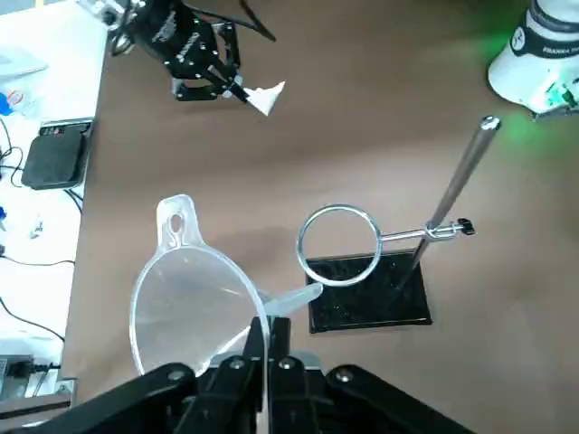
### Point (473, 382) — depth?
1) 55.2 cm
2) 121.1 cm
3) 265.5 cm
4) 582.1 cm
1

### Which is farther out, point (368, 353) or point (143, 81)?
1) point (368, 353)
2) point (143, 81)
2

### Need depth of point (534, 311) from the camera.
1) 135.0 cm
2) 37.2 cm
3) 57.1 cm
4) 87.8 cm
3

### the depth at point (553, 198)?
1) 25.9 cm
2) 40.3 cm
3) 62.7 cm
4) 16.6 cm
3

